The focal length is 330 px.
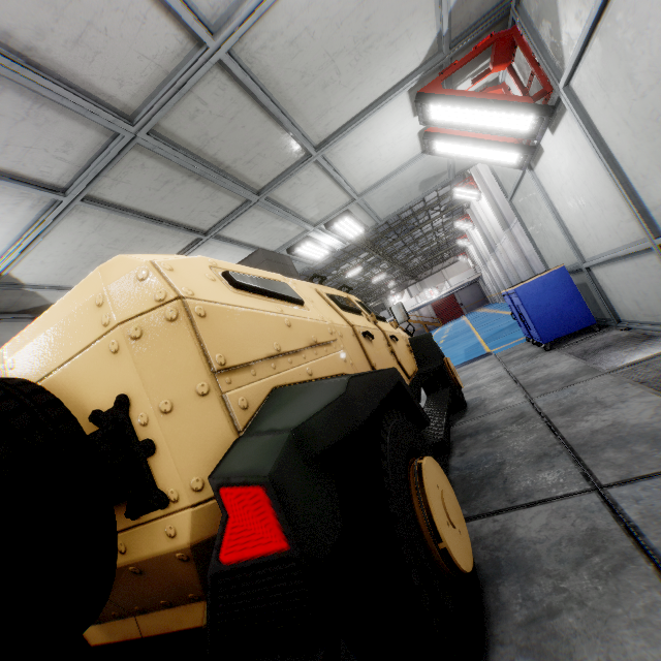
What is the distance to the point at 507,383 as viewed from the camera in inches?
190

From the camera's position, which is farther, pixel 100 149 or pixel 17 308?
pixel 17 308

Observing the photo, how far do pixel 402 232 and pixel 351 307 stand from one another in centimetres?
2685

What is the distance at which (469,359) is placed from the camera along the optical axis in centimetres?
955

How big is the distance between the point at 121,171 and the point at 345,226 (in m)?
4.64

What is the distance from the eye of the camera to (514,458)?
2.71m

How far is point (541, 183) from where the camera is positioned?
5.23 meters

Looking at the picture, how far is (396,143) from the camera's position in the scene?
205 inches

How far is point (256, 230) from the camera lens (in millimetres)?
5863

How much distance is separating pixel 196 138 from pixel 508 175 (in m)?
5.86

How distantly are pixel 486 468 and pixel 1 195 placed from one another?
4.99 metres

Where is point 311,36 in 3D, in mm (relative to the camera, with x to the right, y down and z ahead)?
(-171, -2636, 2965)

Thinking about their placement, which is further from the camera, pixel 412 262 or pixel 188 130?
pixel 412 262

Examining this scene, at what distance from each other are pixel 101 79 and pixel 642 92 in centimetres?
422

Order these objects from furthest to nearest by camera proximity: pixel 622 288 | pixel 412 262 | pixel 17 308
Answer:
pixel 412 262
pixel 17 308
pixel 622 288

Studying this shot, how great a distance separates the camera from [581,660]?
1168 millimetres

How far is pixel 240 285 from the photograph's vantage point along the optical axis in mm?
1525

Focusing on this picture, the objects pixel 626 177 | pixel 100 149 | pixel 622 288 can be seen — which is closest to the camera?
pixel 100 149

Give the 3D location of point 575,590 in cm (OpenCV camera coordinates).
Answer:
(105, 112, 142)

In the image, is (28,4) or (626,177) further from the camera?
(626,177)

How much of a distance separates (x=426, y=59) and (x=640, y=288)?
3.76m

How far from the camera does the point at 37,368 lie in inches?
51.8

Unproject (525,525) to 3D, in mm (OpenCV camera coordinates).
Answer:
(1136, 1136, 1928)
